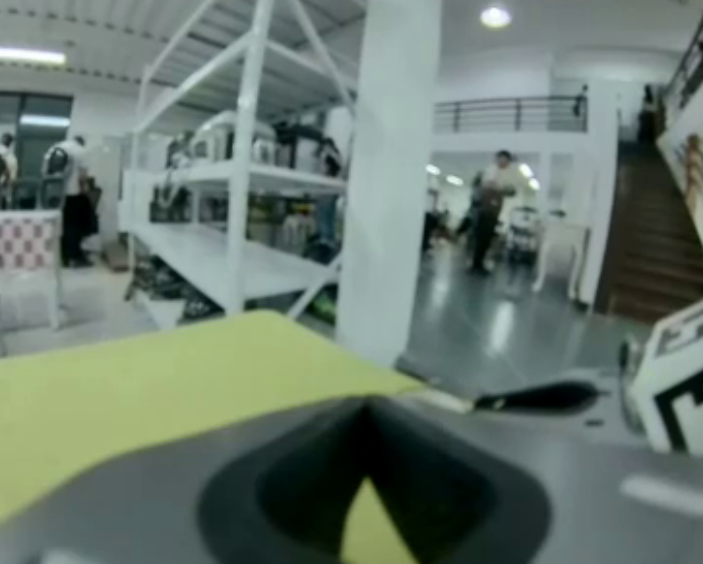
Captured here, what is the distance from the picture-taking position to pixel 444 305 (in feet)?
7.062

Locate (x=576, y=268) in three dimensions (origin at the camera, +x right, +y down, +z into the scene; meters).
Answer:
(2.155, -0.091, 2.383)

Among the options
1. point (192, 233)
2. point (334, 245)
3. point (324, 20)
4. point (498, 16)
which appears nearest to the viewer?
point (324, 20)

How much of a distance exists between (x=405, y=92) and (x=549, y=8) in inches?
246.53

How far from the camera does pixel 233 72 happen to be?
3.151 feet

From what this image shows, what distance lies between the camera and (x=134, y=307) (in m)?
2.100

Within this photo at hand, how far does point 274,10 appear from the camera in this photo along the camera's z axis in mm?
1027

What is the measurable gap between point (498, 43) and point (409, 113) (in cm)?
712.3

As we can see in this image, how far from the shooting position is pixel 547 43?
452.4cm

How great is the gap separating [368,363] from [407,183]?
2.474ft

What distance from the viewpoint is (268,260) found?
1.403 metres

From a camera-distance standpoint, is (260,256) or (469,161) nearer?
(260,256)

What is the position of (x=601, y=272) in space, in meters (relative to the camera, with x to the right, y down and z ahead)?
(2.044, -0.038, 1.949)

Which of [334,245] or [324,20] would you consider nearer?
[324,20]

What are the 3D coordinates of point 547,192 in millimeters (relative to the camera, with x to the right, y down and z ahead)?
(4071, -1790, 5174)

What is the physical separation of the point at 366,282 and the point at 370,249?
0.410ft

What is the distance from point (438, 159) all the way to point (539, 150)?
243.8 cm

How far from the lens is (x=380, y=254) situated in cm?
103.5

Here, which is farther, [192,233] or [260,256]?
[192,233]

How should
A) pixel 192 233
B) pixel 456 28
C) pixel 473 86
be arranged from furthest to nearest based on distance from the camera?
pixel 473 86 → pixel 456 28 → pixel 192 233

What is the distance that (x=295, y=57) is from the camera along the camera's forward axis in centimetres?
82.4

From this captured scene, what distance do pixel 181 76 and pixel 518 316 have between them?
312.9 cm

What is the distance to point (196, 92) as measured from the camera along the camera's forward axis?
3.745 ft
